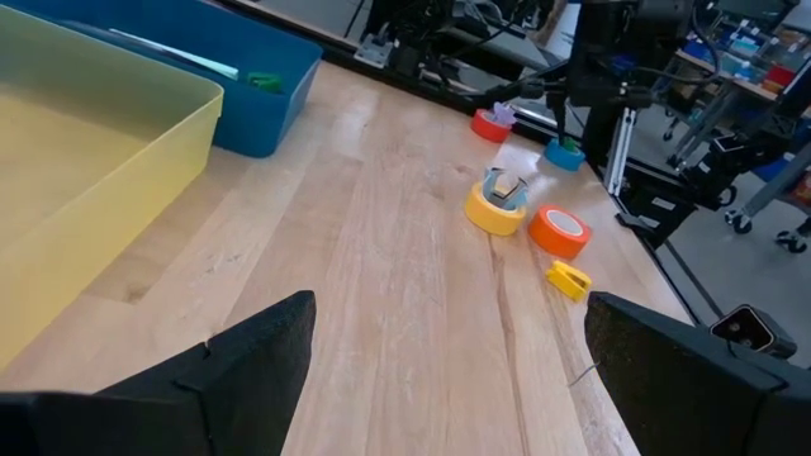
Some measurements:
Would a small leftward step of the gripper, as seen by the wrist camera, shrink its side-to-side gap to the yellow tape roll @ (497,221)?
no
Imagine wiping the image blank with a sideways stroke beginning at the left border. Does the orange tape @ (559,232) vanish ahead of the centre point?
no
